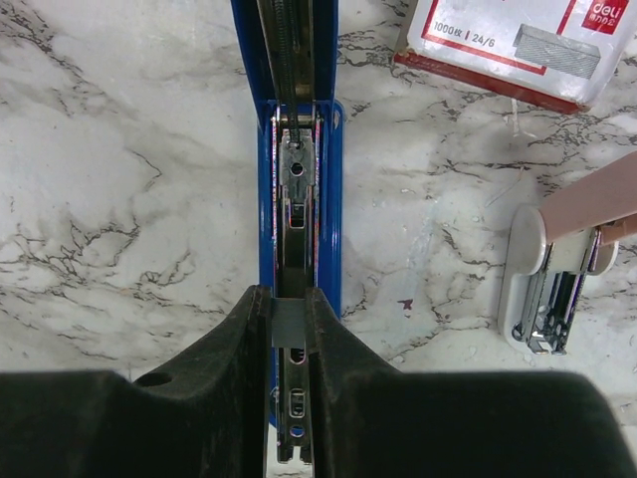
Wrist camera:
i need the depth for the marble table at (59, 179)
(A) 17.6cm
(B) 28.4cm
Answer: (A)
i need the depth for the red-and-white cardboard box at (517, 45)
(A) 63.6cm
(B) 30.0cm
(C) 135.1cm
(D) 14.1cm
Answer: (D)
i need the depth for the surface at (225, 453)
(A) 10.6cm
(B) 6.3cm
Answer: (B)
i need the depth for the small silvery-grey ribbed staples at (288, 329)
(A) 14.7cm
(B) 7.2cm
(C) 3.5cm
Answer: (A)
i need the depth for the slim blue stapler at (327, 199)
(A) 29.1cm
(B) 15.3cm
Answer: (B)
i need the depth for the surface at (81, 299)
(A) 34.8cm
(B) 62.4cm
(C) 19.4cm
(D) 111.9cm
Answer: (C)
